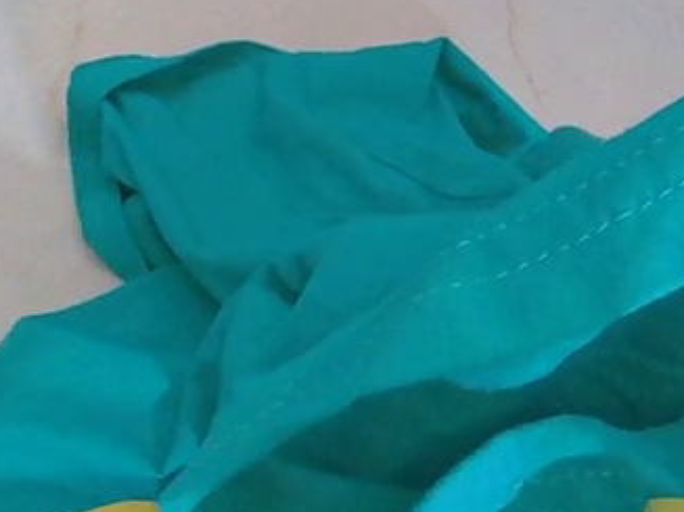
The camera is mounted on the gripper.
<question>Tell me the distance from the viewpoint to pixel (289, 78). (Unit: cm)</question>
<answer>41.1</answer>
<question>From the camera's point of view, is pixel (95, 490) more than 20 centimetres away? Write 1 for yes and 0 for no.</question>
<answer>1</answer>
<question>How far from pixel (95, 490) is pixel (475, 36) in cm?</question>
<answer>34.2</answer>
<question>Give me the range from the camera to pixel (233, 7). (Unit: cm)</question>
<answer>46.5</answer>
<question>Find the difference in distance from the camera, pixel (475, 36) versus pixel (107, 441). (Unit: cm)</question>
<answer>20.2</answer>
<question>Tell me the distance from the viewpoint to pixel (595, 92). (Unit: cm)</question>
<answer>49.7</answer>
